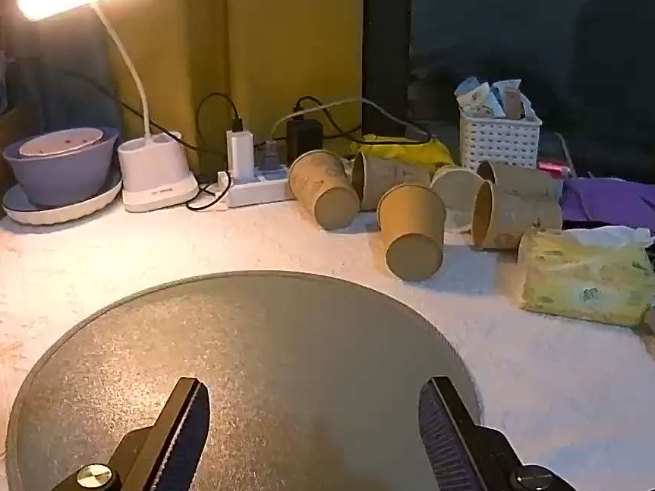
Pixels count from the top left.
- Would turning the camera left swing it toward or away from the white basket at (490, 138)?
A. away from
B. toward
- A.
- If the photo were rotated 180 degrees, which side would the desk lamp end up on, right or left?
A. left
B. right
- B.
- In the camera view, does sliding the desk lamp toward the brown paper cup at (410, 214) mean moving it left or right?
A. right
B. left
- A.
